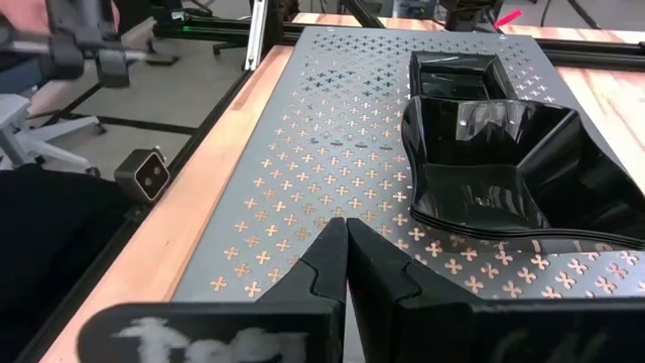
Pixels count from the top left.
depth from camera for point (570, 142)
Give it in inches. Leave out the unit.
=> 6.3
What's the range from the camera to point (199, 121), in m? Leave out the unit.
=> 1.933
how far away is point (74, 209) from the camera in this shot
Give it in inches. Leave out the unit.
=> 24.0
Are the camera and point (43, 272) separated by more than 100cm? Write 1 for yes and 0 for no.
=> 0
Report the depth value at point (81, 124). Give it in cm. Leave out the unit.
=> 181.5
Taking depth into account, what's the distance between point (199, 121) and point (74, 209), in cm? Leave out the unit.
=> 140.6
